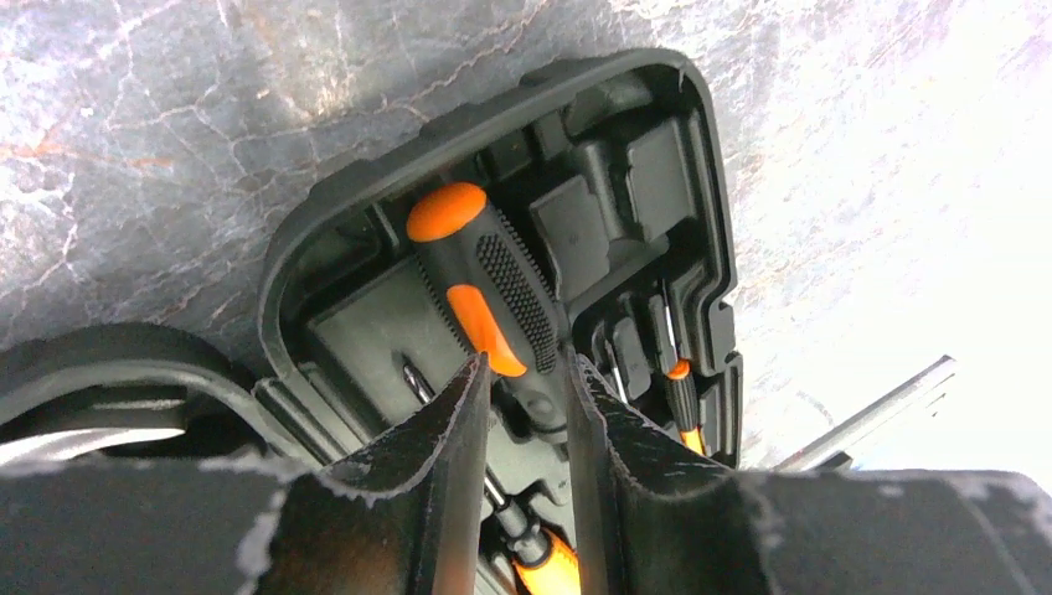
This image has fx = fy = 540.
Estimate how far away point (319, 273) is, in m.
0.147
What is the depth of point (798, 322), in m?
0.330
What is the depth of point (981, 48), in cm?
30.7
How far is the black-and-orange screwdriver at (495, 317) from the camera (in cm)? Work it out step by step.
True span ≈ 2.8 cm
Edge pixels: (464, 337), (545, 287)
Apparent span = √((545 − 464)² + (337 − 287)²) = 95 px
Depth = focal length × true span / apparent span = 540 × 2.8 / 95 = 15.9 cm
